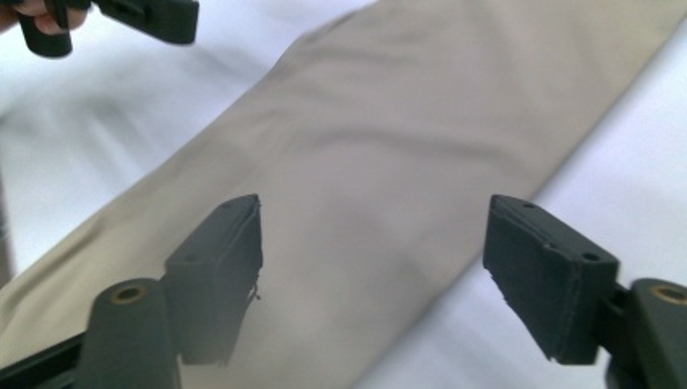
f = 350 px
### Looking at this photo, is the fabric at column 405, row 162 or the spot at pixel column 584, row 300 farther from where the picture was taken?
My answer is the fabric at column 405, row 162.

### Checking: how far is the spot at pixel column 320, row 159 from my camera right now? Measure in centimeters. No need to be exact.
Somewhere near 20 centimeters.

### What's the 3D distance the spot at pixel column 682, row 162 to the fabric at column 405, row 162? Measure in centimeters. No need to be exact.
Around 13 centimeters.

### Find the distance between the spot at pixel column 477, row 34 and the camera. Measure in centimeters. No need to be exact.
The spot at pixel column 477, row 34 sits about 24 centimeters away.

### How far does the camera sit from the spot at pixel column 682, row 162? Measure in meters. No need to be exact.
Its depth is about 0.16 meters.

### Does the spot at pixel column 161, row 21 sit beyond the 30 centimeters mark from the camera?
Nope.

